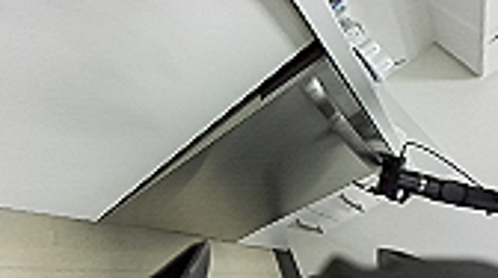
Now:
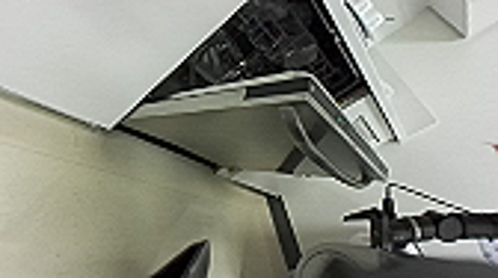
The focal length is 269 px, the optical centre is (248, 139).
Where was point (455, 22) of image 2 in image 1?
[466, 60]
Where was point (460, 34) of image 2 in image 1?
[473, 72]
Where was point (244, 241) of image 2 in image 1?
out of view
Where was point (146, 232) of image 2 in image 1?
out of view
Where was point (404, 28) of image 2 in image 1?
[411, 64]
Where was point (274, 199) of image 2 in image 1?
[283, 254]
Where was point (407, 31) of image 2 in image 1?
[414, 68]
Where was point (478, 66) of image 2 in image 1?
[496, 106]
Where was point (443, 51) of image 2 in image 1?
[455, 90]
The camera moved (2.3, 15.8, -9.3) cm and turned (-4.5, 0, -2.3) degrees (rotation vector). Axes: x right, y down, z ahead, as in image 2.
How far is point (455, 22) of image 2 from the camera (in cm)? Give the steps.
Match in image 1: (466, 60)
Lens distortion: small
Without the rotation = (466, 60) rotated by (4.5, 0, 2.3) degrees = (475, 46)
Parallax in y = 46 - 22 = 24 px
Pixels from centre = 46 - 139 = -93 px
Depth = (focal length · move down - pixels from centre · move ahead) / parallax = (269 · 15.8 - (-93) · (-9.3)) / 24 = (4250.2 - 864.9) / 24 = 3385.3 / 24 = 141.1 cm
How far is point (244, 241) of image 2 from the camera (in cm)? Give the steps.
Match in image 1: out of view, so can't triangulate
Depth by eye ≈ 128.9 cm
